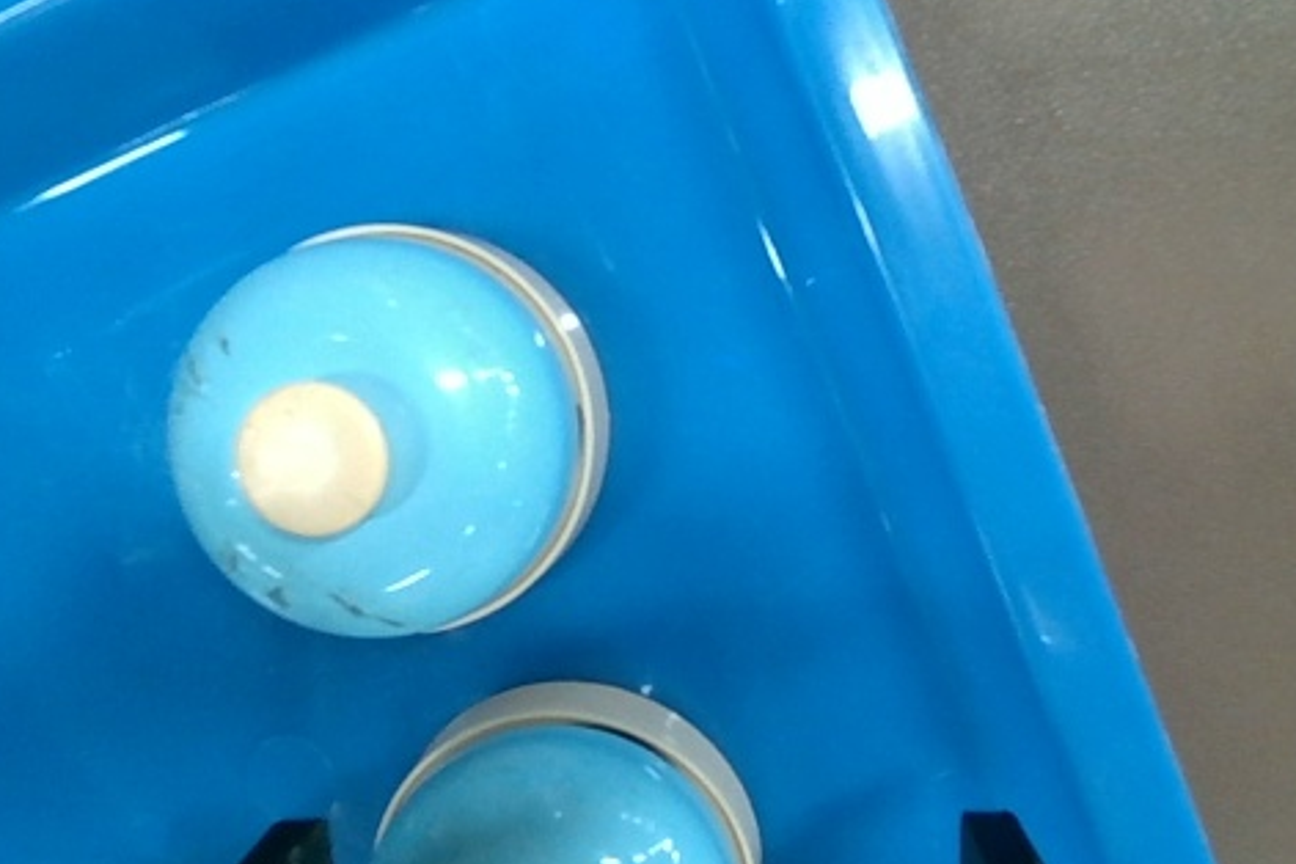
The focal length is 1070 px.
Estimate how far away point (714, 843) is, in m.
0.16
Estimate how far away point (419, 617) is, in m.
0.15
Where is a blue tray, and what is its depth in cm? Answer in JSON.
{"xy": [559, 23], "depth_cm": 16.8}
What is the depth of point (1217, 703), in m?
0.18
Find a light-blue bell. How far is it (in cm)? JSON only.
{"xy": [389, 403], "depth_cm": 14.0}
